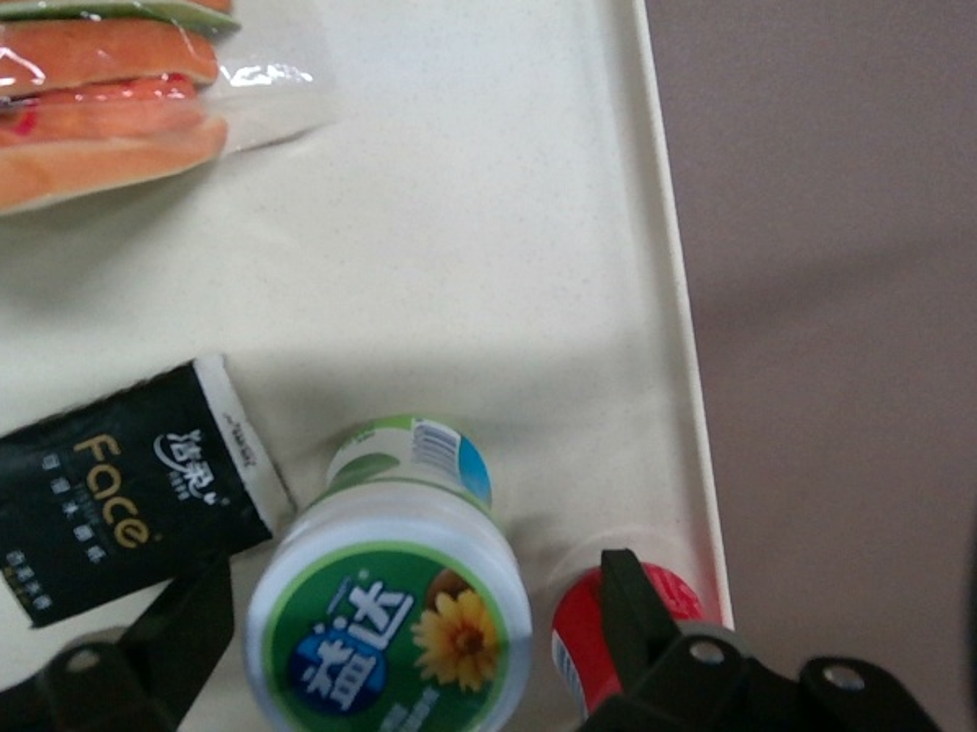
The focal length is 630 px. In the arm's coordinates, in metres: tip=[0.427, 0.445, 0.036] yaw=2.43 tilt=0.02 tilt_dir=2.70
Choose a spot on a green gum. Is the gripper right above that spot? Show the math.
Green gum: pixel (397, 610)
Where the gripper would land: (421, 557)
Gap right in the picture: about -0.002 m
Gap up in the picture: about 0.010 m, after correcting for the viewing angle (in raw pixels, the point is below the landing spot)
Picture right, in the arm's axes = (cos(yaw), sin(yaw)) = (cos(2.43), sin(2.43)) = (-0.757, 0.653)
Picture up, in the arm's axes = (-sin(yaw), cos(yaw)) = (-0.653, -0.757)
Move = gap right * picture right + gap up * picture up = -0.002 * (-0.757, 0.653) + 0.010 * (-0.653, -0.757) = (-0.005, -0.009) m
Target = tip + move = (0.427, 0.445) + (-0.005, -0.009) = (0.422, 0.436) m
Distance to move = sqrt((-0.005)^2 + (-0.009)^2) = 0.010 m
Lined up (within 0.02 m)? 0.010 < 0.02, so yes
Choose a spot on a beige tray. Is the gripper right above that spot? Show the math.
Beige tray: pixel (471, 226)
Where the gripper would land: (421, 557)
Gap right in the picture: about 0.014 m
Gap up in the picture: about 0.082 m
Picture right, in the arm's axes = (cos(yaw), sin(yaw)) = (cos(2.43), sin(2.43)) = (-0.757, 0.653)
Picture up, in the arm's axes = (-sin(yaw), cos(yaw)) = (-0.653, -0.757)
Move = gap right * picture right + gap up * picture up = 0.014 * (-0.757, 0.653) + 0.082 * (-0.653, -0.757) = (-0.064, -0.053) m
Target = tip + move = (0.427, 0.445) + (-0.064, -0.053) = (0.363, 0.392) m
Distance to move = sqrt((-0.064)^2 + (-0.053)^2) = 0.083 m
Lined up (within 0.02 m)? 0.083 >= 0.02, so no
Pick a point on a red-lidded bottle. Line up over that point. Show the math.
Red-lidded bottle: pixel (585, 642)
Where the gripper would land: (421, 557)
Gap right in the picture: about 0.044 m
Gap up in the picture: about -0.036 m
Picture right, in the arm's axes = (cos(yaw), sin(yaw)) = (cos(2.43), sin(2.43)) = (-0.757, 0.653)
Picture up, in the arm's axes = (-sin(yaw), cos(yaw)) = (-0.653, -0.757)
Move = gap right * picture right + gap up * picture up = 0.044 * (-0.757, 0.653) + (-0.036) * (-0.653, -0.757) = (-0.010, 0.056) m
Target = tip + move = (0.427, 0.445) + (-0.010, 0.056) = (0.417, 0.501) m
Distance to move = sqrt((-0.010)^2 + 0.056^2) = 0.057 m
Lined up already (within 0.02 m)? 0.057 >= 0.02, so no
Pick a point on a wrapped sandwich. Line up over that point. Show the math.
Wrapped sandwich: pixel (72, 71)
Where the gripper would land: (421, 557)
Gap right in the picture: about -0.068 m
Gap up in the picture: about 0.111 m
Picture right, in the arm's axes = (cos(yaw), sin(yaw)) = (cos(2.43), sin(2.43)) = (-0.757, 0.653)
Picture up, in the arm's axes = (-sin(yaw), cos(yaw)) = (-0.653, -0.757)
Move = gap right * picture right + gap up * picture up = -0.068 * (-0.757, 0.653) + 0.111 * (-0.653, -0.757) = (-0.021, -0.128) m
Target = tip + move = (0.427, 0.445) + (-0.021, -0.128) = (0.406, 0.317) m
Distance to move = sqrt((-0.021)^2 + (-0.128)^2) = 0.130 m
Lined up already (within 0.02 m)? 0.130 >= 0.02, so no
